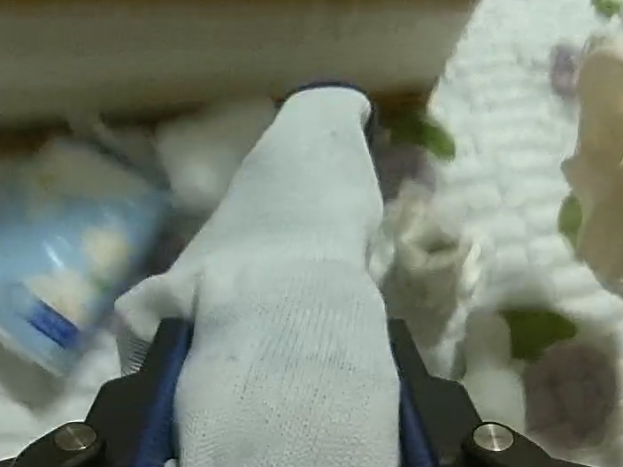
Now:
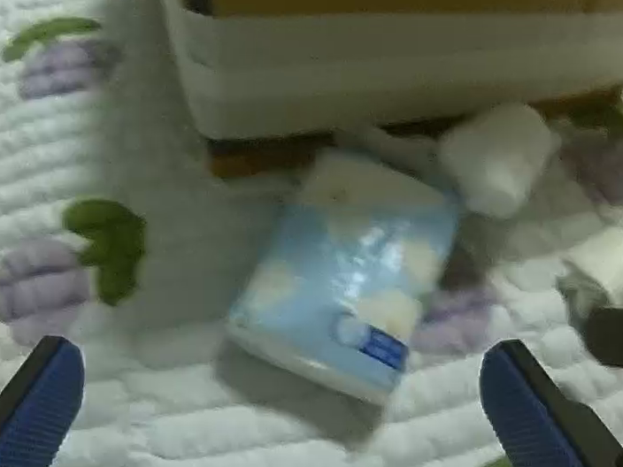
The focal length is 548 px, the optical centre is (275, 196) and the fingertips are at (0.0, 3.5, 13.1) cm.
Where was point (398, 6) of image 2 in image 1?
[101, 6]
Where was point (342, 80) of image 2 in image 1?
[59, 74]
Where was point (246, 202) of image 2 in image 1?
out of view
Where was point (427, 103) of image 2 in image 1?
[159, 94]
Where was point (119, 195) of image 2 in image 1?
out of view
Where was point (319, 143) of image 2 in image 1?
[54, 131]
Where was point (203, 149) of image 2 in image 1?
out of view
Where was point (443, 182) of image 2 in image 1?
[154, 173]
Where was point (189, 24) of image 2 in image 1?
out of view
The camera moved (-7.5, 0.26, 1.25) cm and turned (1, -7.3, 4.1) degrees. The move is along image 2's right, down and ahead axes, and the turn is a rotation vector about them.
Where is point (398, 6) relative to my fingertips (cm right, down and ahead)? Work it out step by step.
Match in image 1: (101, 6)
Lens distortion: too large to triangulate
Depth ≈ 14.9 cm
Right of the camera ≈ 3.6 cm
Down from the camera ≈ -5.5 cm
Offset = (right, down, depth) - fingertips = (3.6, -5.5, 14.9) - (0.0, 3.5, 13.1) = (3.6, -9.0, 1.8) cm
Is that point where the fingertips would close? no
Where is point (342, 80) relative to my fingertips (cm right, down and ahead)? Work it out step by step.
Match in image 1: (59, 74)
Lens distortion: too large to triangulate
Depth ≈ 16.7 cm
Right of the camera = (x - centre x) * depth / focal length = (342 - 275) * 16.7 / 548 = 2.0 cm
Down from the camera = (y - centre y) * depth / focal length = (80 - 196) * 16.7 / 548 = -3.5 cm
Offset = (right, down, depth) - fingertips = (2.0, -3.5, 16.7) - (0.0, 3.5, 13.1) = (2.0, -7.0, 3.6) cm
Is that point where the fingertips would close? no
